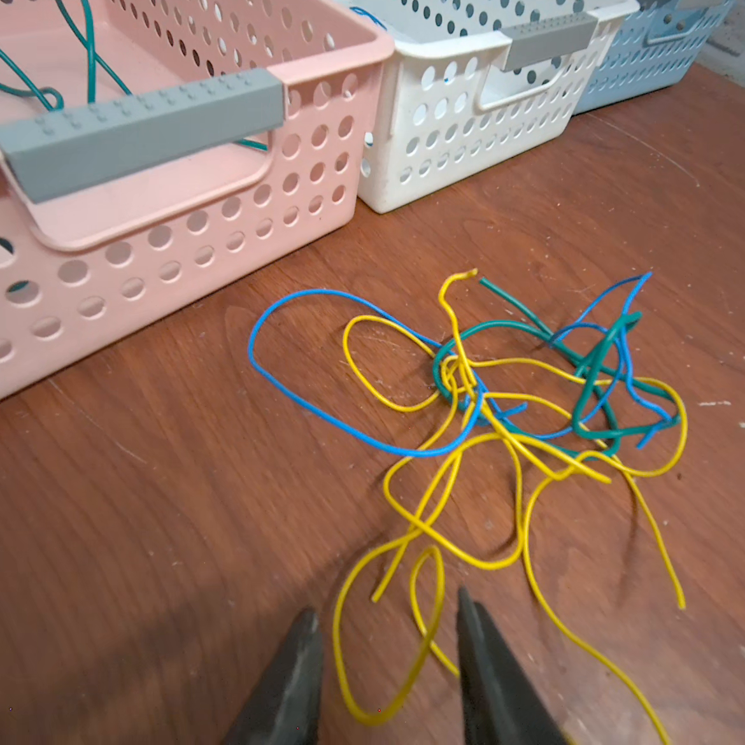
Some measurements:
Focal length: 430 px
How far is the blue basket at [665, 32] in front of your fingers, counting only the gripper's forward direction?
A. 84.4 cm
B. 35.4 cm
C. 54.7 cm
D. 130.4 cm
B
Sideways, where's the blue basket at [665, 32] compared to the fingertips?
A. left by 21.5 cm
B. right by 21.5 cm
B
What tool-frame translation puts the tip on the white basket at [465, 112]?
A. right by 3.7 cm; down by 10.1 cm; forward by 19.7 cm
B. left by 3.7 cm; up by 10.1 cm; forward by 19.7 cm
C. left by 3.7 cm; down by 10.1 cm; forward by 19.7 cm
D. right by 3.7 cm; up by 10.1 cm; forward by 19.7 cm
D
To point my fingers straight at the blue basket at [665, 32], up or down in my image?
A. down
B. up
B
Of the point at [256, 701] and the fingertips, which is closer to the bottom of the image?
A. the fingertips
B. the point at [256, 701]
B
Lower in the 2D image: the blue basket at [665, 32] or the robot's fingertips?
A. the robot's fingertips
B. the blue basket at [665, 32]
A
